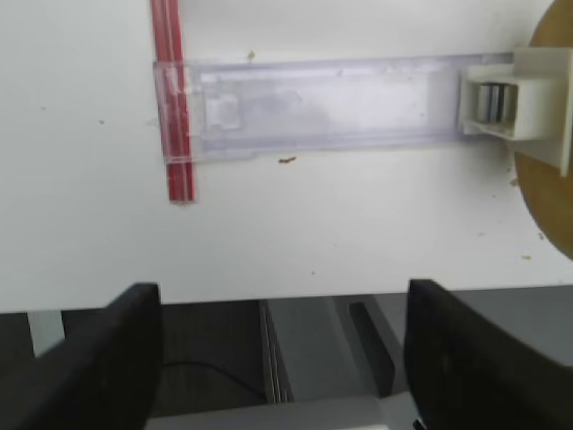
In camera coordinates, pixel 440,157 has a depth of 218 mm.
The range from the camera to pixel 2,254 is 218 mm.
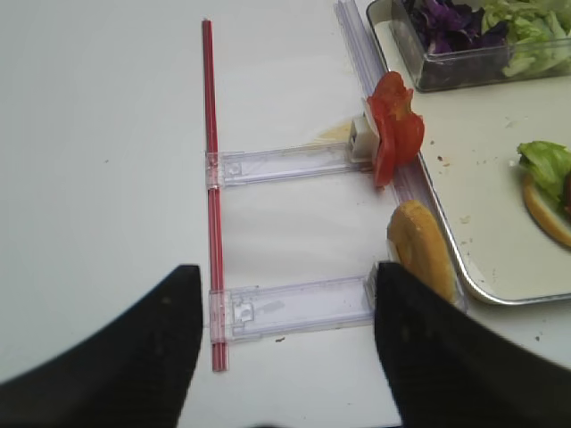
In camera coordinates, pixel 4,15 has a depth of 546 mm.
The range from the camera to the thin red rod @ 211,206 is 384 mm.
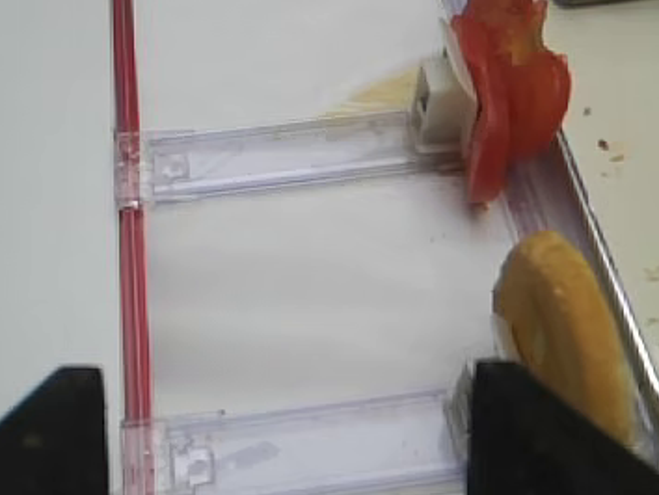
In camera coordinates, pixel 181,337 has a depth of 359 mm.
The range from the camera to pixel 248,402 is 345 mm.
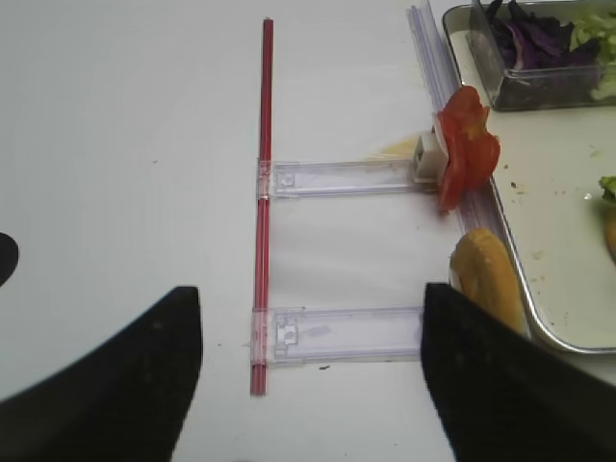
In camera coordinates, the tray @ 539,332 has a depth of 315 mm.
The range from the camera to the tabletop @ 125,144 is 436 mm.
